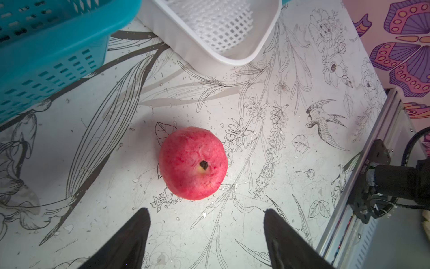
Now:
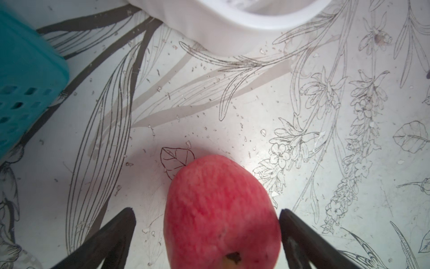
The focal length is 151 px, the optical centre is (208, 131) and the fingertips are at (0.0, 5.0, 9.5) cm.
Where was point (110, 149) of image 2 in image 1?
[120, 116]
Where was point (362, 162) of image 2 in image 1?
[276, 154]
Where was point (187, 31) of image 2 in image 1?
[185, 56]
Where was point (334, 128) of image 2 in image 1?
[261, 130]
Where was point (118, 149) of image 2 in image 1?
[125, 117]
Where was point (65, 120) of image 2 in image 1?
[90, 89]
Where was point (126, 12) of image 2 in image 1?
[148, 36]
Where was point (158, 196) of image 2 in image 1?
[149, 156]
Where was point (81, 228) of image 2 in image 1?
[83, 172]
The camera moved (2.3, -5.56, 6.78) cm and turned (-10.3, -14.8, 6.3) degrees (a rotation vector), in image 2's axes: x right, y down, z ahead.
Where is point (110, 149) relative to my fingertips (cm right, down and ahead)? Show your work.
In image 1: (120, 116)
Lens distortion: small
With the camera's turn undone = (120, 116) rotated by (10.3, 14.8, -6.3) degrees = (162, 98)
Shift in x = 162 - 110 = 52 px
Pixels from centre = 162 - 208 = -46 px
Depth = (focal length * move right - pixels from centre * move ahead) / shift = (151 * 2.3 - (-46) * 6.78) / 52 = (347.3 - (-311.88)) / 52 = 659.18 / 52 = 12.7 cm
Right of the camera = (x - centre x) * depth / focal length = (110 - 208) * 12.7 / 151 = -8.2 cm
Down from the camera = (y - centre y) * depth / focal length = (149 - 131) * 12.7 / 151 = 1.5 cm
Offset = (right, down, depth) - fingertips = (-8.2, 1.5, 12.7) - (0.0, 5.0, 9.5) = (-8.2, -3.5, 3.2) cm
Would the fingertips close on that exact spot? no
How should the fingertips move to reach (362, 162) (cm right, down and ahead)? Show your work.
In image 1: (276, 154)
Lens distortion: small
With the camera's turn undone = (276, 154) rotated by (10.3, 14.8, -6.3) degrees = (331, 117)
Shift in y = 117 - 162 = -45 px
Pixels from centre = 117 - 131 = -14 px
Depth = (focal length * move down - pixels from centre * move ahead) / shift = (151 * (-5.56) - (-14) * 6.78) / (-45) = (-839.56 - (-94.92)) / (-45) = -744.64 / (-45) = 16.5 cm
Right of the camera ≈ 17.0 cm
Down from the camera ≈ 3.1 cm
Offset = (right, down, depth) - fingertips = (17.0, 3.1, 16.5) - (0.0, 5.0, 9.5) = (17.0, -1.9, 7.0) cm
Would the fingertips close on that exact spot? no
